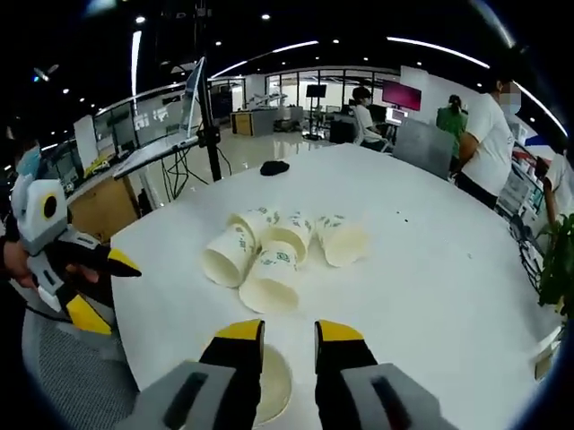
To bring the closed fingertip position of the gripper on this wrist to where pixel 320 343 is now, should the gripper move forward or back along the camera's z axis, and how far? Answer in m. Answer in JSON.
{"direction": "back", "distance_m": 0.045}

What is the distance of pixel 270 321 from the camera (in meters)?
0.224

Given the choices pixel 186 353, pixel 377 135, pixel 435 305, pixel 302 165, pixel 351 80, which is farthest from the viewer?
pixel 351 80

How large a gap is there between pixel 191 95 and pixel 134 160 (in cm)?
25.5

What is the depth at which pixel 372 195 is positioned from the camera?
483 millimetres

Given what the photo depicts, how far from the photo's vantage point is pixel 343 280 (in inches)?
10.76

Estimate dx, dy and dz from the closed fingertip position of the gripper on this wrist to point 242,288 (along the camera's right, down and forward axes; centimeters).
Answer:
(-6.7, 1.8, 8.9)

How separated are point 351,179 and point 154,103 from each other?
6268 mm

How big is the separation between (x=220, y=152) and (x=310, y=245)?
359.4 cm

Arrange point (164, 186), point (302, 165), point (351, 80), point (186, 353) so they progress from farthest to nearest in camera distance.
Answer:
1. point (351, 80)
2. point (164, 186)
3. point (302, 165)
4. point (186, 353)

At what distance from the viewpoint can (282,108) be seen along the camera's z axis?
4.242 metres

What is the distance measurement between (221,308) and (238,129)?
16.967 feet

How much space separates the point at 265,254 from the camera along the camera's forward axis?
236 mm

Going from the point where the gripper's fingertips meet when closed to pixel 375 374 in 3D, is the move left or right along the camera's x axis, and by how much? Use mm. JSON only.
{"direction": "right", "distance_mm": 22}

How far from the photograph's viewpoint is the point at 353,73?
3.142 metres

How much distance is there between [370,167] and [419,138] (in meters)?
0.865

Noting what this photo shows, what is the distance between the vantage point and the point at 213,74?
158.72 inches

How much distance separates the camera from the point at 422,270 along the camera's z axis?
278mm

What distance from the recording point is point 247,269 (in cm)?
25.6

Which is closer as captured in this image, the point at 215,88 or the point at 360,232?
the point at 360,232

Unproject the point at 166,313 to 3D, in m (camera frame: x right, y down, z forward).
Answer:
(-0.182, 0.126, 0.219)

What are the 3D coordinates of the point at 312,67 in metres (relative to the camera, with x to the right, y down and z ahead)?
(0.649, -4.310, 3.632)

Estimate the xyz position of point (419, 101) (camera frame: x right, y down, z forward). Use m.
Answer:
(1.720, -1.673, 1.594)

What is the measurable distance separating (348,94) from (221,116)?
12.415ft

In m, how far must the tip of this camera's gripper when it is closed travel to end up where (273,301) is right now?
0.108

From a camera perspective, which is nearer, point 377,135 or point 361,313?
point 361,313

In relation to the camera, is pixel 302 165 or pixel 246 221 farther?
pixel 302 165
